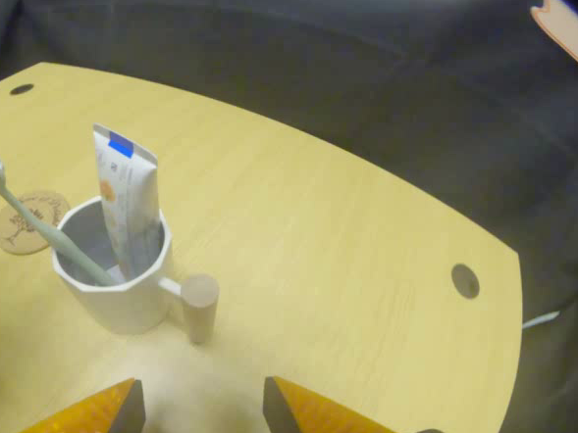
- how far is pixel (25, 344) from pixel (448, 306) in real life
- Roughly 0.438m in a straight line.
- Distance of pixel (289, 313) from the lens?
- Its depth is about 0.266m.
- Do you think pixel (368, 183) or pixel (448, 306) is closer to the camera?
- Pixel (448, 306), I think.
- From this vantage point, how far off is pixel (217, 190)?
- I'd say 0.346m.
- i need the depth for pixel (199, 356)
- About 0.219m.
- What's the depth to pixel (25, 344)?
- I'd say 0.174m.
